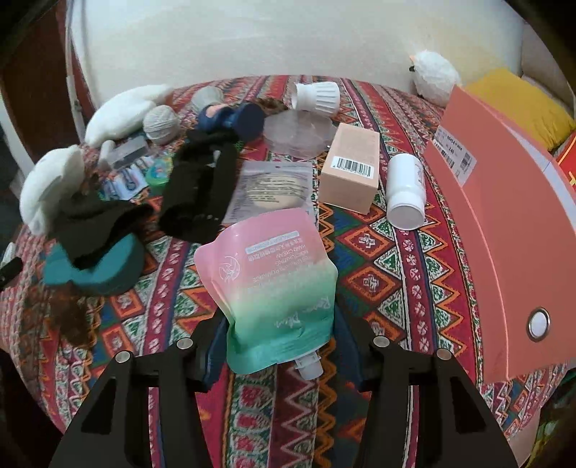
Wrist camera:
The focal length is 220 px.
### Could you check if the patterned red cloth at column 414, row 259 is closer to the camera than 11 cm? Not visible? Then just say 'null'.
no

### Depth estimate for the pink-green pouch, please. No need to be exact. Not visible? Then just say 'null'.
about 10 cm

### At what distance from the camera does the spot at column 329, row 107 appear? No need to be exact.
about 27 cm

